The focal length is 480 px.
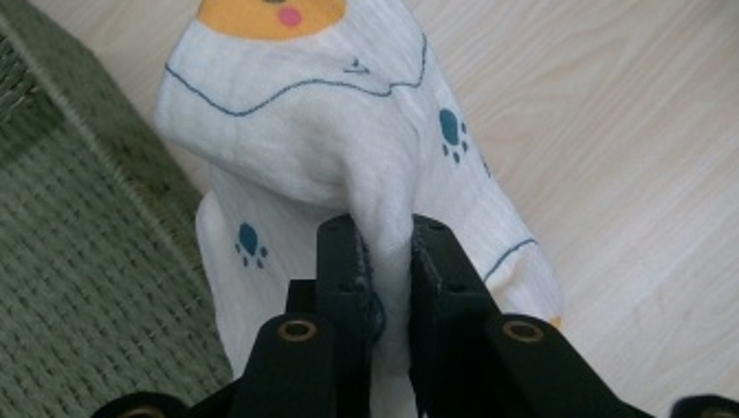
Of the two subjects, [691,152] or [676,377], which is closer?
[676,377]

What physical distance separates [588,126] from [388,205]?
29.3cm

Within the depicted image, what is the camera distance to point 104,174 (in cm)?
31.6

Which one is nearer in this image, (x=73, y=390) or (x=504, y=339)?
(x=504, y=339)

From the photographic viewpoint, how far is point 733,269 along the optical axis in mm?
319

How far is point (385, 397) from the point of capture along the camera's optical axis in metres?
0.09

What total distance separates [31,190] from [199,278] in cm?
20.6

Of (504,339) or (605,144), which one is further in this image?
(605,144)

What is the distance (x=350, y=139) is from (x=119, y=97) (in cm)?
28.6

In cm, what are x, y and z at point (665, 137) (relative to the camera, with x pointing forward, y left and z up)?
(33.3, -19.7, 4.8)

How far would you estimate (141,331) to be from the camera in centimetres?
30.0

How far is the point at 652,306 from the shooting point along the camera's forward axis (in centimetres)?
31.3

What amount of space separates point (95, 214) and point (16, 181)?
0.06 m

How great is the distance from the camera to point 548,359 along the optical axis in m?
0.07

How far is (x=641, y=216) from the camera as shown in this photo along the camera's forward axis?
12.72 inches

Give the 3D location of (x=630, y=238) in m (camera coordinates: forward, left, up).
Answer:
(0.321, -0.169, -0.020)

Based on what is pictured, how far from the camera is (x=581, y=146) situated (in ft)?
1.08
